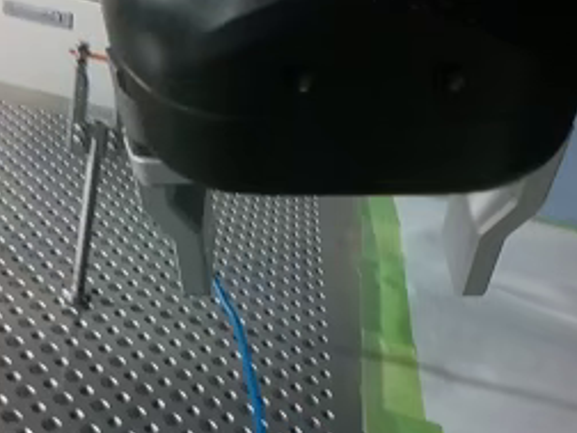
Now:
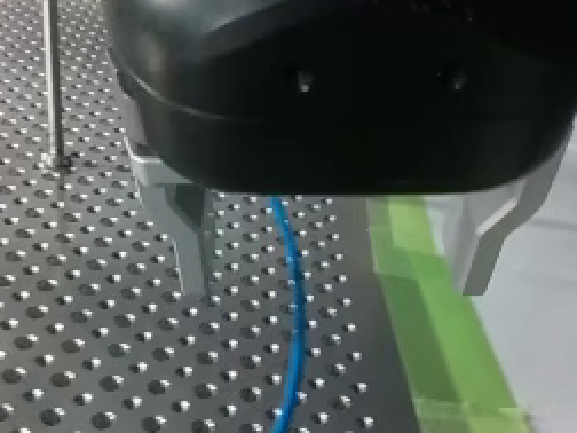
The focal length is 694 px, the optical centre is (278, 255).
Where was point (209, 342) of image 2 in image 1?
out of view
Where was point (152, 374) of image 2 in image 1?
out of view
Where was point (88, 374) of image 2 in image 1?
out of view
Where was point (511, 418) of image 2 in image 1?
out of view
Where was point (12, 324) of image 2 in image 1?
out of view
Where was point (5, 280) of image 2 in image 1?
[15, 415]
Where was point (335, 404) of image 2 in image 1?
out of view
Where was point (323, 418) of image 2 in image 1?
out of view
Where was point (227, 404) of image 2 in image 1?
out of view
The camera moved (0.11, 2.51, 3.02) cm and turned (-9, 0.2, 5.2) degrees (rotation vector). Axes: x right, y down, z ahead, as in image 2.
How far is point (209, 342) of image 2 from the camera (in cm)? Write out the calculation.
In image 1: out of view, so can't triangulate
Depth ≈ 32.5 cm
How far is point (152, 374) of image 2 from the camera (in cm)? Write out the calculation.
In image 1: out of view, so can't triangulate
Depth ≈ 30.4 cm
